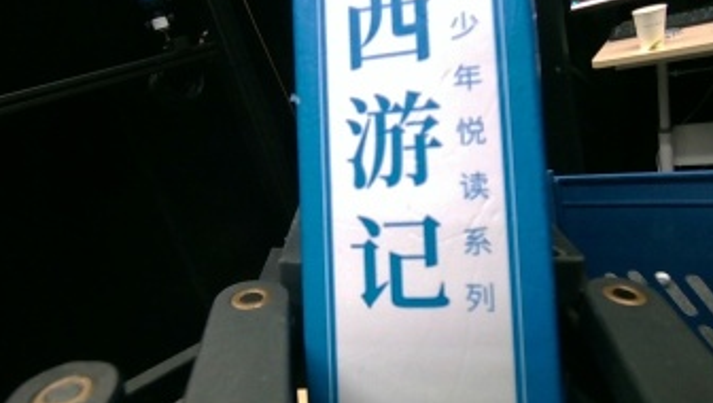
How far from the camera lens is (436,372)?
69 millimetres

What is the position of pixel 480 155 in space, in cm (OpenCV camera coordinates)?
(1.8, -0.7, 6.7)

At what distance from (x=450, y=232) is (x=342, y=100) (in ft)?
0.09

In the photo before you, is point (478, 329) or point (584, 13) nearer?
point (478, 329)

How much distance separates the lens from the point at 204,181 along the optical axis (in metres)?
1.57

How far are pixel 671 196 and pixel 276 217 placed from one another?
163.4 cm

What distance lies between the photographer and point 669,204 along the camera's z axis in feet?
0.58

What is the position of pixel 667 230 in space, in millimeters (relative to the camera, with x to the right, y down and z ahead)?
(126, 12, 181)

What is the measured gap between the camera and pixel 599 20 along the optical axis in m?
1.67

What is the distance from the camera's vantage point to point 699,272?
181 mm

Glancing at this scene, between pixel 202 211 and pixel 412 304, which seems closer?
pixel 412 304

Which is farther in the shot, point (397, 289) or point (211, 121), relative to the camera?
point (211, 121)

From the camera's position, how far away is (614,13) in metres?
1.64

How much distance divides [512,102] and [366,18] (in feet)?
0.08

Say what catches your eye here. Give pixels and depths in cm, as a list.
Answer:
- crate (690, 240): 17.8 cm
- book (416, 196): 6.9 cm

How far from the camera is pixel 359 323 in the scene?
2.81 inches

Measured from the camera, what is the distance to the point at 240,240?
5.628ft
